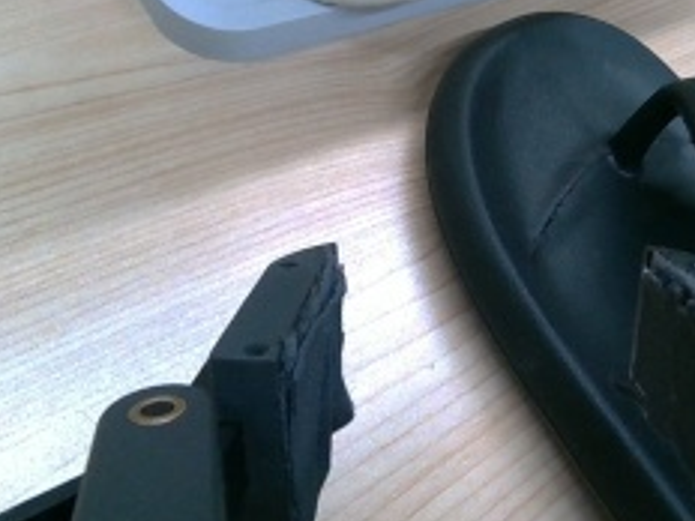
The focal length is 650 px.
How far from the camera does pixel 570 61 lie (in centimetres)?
20.3

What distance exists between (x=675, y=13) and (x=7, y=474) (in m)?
0.279

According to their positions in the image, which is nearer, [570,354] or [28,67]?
[570,354]

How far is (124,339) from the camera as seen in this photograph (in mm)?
157

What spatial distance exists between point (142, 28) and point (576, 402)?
0.158m

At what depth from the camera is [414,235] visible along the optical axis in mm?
185

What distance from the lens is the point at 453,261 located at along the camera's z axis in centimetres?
17.6

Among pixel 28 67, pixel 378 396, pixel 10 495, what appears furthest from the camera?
pixel 28 67

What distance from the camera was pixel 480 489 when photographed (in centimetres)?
15.7

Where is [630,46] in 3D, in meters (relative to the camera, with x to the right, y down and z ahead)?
(0.095, -0.072, 0.212)

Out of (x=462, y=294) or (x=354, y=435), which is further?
(x=462, y=294)

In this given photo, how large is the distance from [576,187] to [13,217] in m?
0.148

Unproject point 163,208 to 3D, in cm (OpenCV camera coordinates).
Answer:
(-4.6, -1.3, 17.3)

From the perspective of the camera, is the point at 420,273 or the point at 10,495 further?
the point at 420,273

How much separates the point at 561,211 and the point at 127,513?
0.152 metres

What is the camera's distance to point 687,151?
0.636ft

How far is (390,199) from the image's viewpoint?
0.619 ft

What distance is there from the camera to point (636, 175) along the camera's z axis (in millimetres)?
193

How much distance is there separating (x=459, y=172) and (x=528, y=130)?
30 millimetres

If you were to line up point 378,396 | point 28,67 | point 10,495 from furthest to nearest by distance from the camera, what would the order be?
point 28,67 → point 378,396 → point 10,495

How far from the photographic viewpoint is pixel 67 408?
5.81 inches

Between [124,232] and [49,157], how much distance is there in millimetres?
27

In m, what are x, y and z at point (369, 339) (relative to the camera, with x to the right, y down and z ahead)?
(0.006, 0.021, 0.169)
